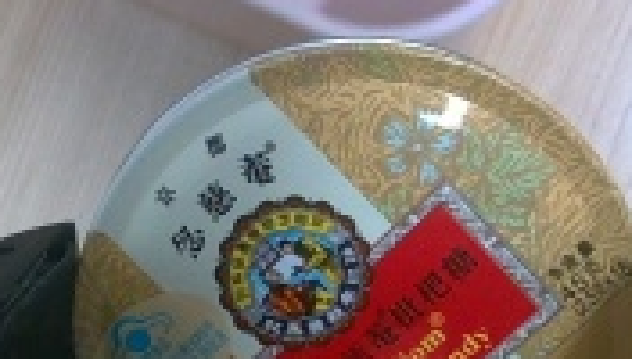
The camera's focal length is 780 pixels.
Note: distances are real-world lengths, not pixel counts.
- how far away is the spot at [447, 317] from the spot at [34, 350]
- 44 millimetres.
- how far away is the spot at [583, 321] from the camera in this shot
- 88 millimetres.
- So is the spot at [447, 317] further from the camera than 210 millimetres, would you say? Write 1 for yes and 0 for no.
- 0
- Find the depth of the spot at [242, 296].
- 85 millimetres.
- Say how far the spot at [235, 166] is from the spot at [242, 296].
- 14 millimetres.
- Work out how far the spot at [235, 166] is from the camera's viewpoint.
- 84 millimetres.
- Which is closest to the camera between the spot at [515, 116] and the spot at [188, 12]?
- The spot at [515, 116].
